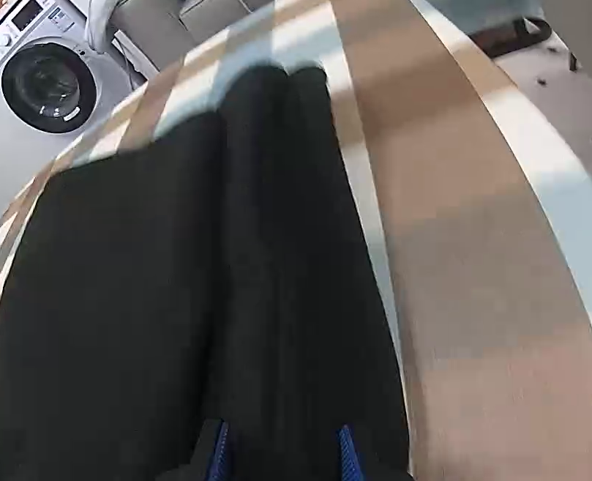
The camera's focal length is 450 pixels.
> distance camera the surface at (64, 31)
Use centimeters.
Roughly 167.0 cm.
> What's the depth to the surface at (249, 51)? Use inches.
Roughly 17.4 in.
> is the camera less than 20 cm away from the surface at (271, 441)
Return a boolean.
True
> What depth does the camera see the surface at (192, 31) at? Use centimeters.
159.1 cm from the camera.
